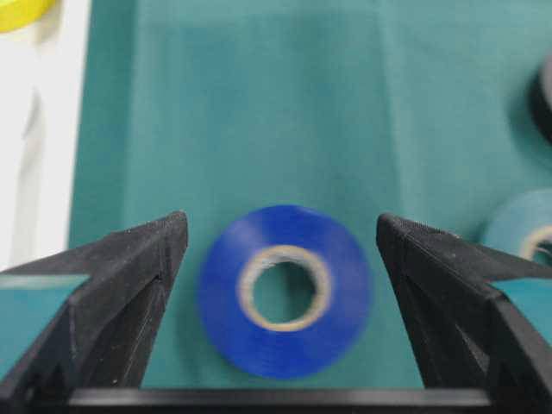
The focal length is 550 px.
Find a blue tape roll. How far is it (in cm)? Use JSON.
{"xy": [279, 233], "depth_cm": 24.5}
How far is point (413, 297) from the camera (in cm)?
13.9
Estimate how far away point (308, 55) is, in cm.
29.8
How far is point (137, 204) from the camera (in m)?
0.268
